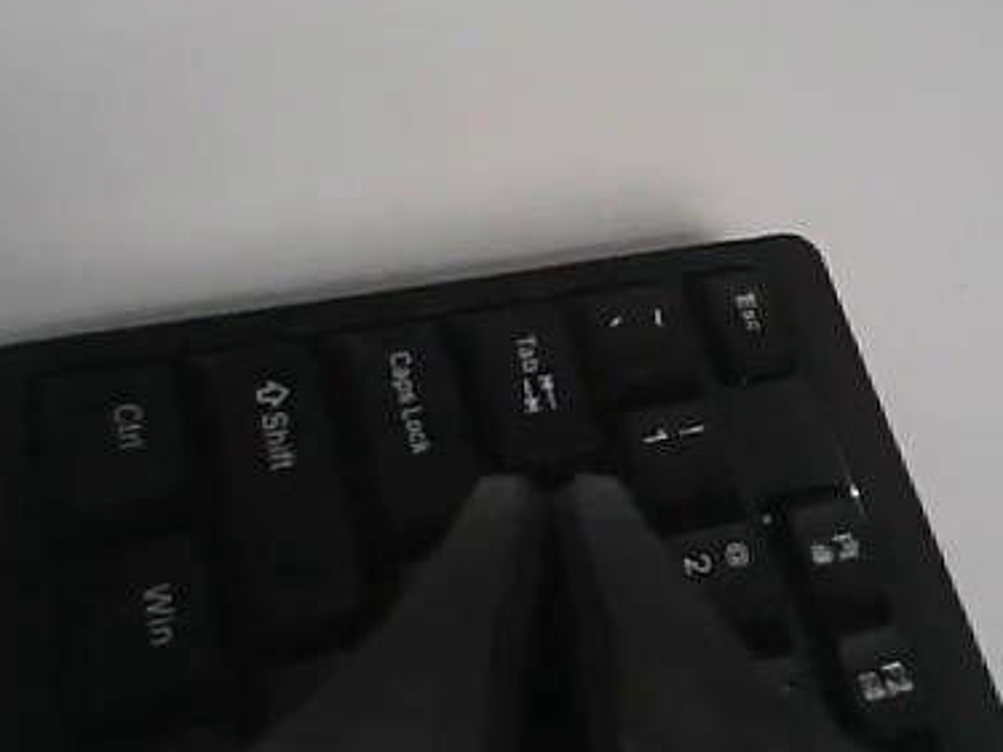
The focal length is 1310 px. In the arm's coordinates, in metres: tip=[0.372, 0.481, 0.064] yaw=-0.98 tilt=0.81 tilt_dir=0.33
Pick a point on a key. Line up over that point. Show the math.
Key: at (292, 568)
Going straight down, the gripper lands at: (389, 721)
Gap right in the image ≈ -0.018 m
Gap up in the image ≈ 0.017 m
Image right, in the arm's axes = (cos(yaw), sin(yaw)) = (cos(-0.98), sin(-0.98)) = (0.557, -0.830)
Image up, in the arm's axes = (-sin(yaw), cos(yaw)) = (0.830, 0.557)
Move = gap right × image right + gap up × image up = -0.018 × (0.557, -0.830) + 0.017 × (0.830, 0.557) = (0.004, 0.024) m
New position = tip + move = (0.372, 0.481) + (0.004, 0.024) = (0.376, 0.505) m
Distance to move = √(0.004² + 0.024²) = 0.024 m
Lined up before moving (within 0.02 m)? 0.024 ≥ 0.02, so no
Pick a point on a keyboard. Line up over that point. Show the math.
Keyboard: at (167, 520)
Going straight down, the gripper lands at: (389, 721)
Gap right in the image ≈ -0.034 m
Gap up in the image ≈ 0.023 m
Image right, in the arm's axes = (cos(yaw), sin(yaw)) = (cos(-0.98), sin(-0.98)) = (0.557, -0.830)
Image up, in the arm's axes = (-sin(yaw), cos(yaw)) = (0.830, 0.557)
Move = gap right × image right + gap up × image up = -0.034 × (0.557, -0.830) + 0.023 × (0.830, 0.557) = (0.000, 0.041) m
New position = tip + move = (0.372, 0.481) + (0.000, 0.041) = (0.372, 0.522) m
Distance to move = √(0.000² + 0.041²) = 0.041 m
Lined up before moving (within 0.02 m)? 0.041 ≥ 0.02, so no
